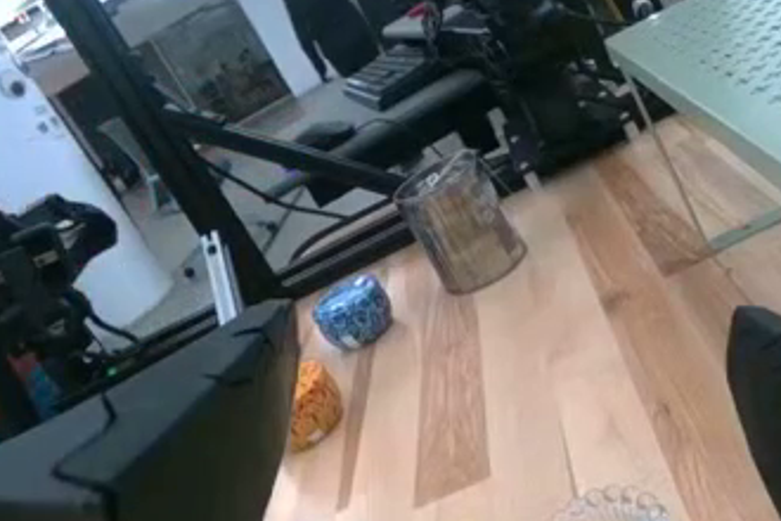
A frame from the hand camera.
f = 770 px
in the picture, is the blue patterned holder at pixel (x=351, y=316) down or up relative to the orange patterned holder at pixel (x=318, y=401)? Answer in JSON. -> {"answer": "up"}
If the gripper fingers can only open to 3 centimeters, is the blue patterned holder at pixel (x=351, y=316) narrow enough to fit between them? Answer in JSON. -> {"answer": false}
